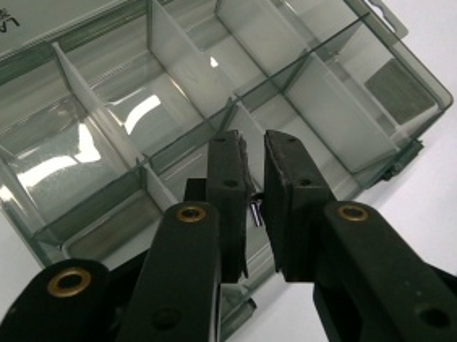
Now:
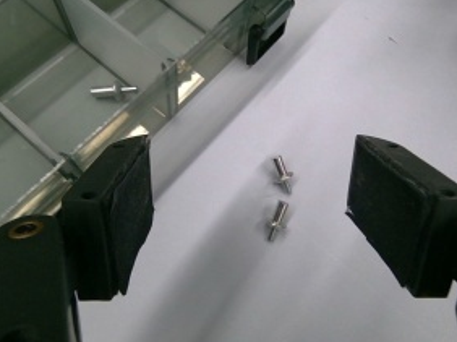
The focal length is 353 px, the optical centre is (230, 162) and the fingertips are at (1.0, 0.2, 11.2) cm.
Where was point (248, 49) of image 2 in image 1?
[371, 183]
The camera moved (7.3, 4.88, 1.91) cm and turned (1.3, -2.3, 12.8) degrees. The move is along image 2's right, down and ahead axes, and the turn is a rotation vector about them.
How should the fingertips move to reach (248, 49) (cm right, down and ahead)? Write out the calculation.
Match in image 1: (371, 183)
Lens distortion: small
With the camera's turn undone = (371, 183) rotated by (-1.3, 2.3, -12.8) degrees = (390, 157)
Shift in x = 390 − 248 = 142 px
Pixels from centre = 390 − 230 = 160 px
Depth = (focal length × move right − pixels from centre × move ahead) / shift = (353 × 7.3 − 160 × 1.91) / 142 = (2576.9 − 305.6) / 142 = 2271.3 / 142 = 16.0 cm
Right of the camera = (x − centre x) × depth / focal length = (248 − 230) × 16.0 / 353 = 0.8 cm
Down from the camera = (y − centre y) × depth / focal length = (49 − 162) × 16.0 / 353 = -5.1 cm
From the fingertips = (right, down, depth) − fingertips = (0.8, -5.1, 16.0) − (1.0, 0.2, 11.2) = (-0.2, -5.3, 4.8) cm
Would the fingertips close on that exact spot? no
